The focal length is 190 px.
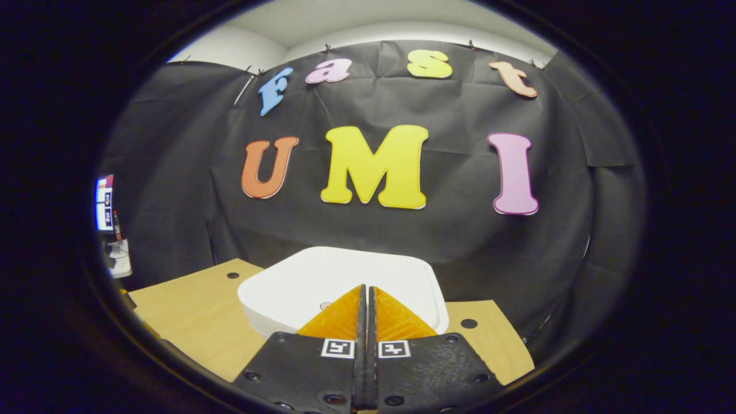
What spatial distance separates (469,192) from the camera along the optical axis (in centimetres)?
49.9

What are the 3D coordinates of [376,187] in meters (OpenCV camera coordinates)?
(0.019, -0.100, 0.590)

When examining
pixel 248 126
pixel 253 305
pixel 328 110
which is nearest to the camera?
pixel 253 305

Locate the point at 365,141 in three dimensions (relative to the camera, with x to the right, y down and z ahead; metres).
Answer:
(-0.016, -0.285, 0.587)

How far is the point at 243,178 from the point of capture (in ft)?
2.37

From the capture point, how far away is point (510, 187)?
43.4cm

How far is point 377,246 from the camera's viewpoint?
59.6 centimetres

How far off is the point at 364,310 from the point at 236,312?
547 millimetres

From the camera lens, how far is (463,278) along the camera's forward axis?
52.6 centimetres

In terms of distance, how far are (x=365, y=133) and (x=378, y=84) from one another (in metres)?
0.29

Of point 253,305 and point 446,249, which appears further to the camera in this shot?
point 446,249

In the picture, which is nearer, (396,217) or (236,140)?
(396,217)

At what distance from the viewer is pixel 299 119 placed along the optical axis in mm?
656

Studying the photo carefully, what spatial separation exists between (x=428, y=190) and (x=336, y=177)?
0.32 metres

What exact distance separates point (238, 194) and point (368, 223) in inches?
26.50

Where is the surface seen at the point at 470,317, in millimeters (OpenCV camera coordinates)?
(326, 382, 445)

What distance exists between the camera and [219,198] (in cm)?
76.1

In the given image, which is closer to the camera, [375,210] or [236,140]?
[375,210]

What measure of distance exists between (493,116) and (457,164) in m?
0.28

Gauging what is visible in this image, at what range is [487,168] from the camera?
47.1 centimetres

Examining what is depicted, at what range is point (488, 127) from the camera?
0.46 metres

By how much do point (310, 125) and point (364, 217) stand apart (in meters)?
0.48

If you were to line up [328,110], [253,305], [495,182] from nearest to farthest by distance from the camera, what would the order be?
[253,305], [495,182], [328,110]
